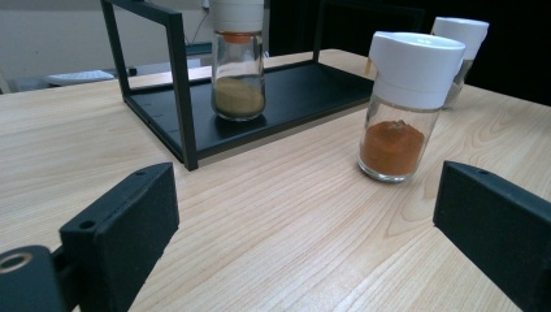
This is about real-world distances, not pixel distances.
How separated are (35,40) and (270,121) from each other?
1385 millimetres

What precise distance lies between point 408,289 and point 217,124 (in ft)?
0.87

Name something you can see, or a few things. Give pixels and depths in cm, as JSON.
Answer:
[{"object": "tan-spice jar", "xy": [238, 61], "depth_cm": 32.1}, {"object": "orange-spice jar", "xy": [398, 111], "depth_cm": 24.9}]

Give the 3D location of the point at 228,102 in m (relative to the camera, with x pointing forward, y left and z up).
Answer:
(0.341, 0.056, 0.065)

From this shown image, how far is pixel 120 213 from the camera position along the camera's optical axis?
6.3 centimetres

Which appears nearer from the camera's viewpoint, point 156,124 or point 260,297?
point 260,297

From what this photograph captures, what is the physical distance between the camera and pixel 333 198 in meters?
0.27

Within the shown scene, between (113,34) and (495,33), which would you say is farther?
(495,33)

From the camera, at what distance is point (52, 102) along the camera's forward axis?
1.300 ft

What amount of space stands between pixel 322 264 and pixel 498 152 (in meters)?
0.31

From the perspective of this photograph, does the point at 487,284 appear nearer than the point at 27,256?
No

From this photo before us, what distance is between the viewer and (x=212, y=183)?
273 mm

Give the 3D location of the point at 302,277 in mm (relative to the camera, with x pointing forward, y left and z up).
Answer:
(195, -19, -85)

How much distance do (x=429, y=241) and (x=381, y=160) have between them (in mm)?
83

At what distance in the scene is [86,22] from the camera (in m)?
1.26

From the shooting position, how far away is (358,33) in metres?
1.15

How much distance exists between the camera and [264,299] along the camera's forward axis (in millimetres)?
181

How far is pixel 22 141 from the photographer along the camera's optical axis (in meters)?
0.31
